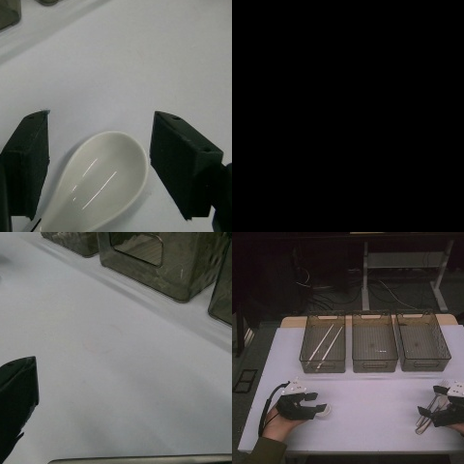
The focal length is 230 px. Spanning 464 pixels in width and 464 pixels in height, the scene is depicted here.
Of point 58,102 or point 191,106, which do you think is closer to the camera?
point 58,102

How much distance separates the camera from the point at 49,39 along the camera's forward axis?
0.648 feet

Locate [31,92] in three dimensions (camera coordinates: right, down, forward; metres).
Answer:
(-0.063, -0.017, 0.164)

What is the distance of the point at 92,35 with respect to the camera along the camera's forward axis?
0.21m

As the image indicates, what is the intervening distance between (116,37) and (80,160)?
0.427 feet

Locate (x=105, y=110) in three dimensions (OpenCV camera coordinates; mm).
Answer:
(-8, -4, 174)

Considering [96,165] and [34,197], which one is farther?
[96,165]

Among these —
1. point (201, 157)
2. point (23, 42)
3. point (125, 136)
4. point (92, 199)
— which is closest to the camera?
point (201, 157)

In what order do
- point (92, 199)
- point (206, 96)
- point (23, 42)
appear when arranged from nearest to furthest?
point (92, 199)
point (23, 42)
point (206, 96)

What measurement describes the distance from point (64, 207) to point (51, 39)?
0.14 metres

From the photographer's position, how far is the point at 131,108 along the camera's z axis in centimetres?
18.2

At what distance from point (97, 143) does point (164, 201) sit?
0.06 meters

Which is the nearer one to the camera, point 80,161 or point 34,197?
point 34,197

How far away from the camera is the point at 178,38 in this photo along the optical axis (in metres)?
0.25

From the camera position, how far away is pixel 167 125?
0.290ft

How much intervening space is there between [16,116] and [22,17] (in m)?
0.11

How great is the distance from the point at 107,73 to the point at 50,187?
104mm

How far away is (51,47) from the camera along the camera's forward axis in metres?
0.19

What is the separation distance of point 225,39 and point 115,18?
0.12 metres

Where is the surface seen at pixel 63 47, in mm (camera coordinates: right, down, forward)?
(-47, -60, 197)

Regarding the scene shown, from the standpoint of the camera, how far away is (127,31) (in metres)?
0.23

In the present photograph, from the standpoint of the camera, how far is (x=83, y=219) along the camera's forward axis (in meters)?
0.13

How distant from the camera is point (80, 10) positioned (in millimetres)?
229
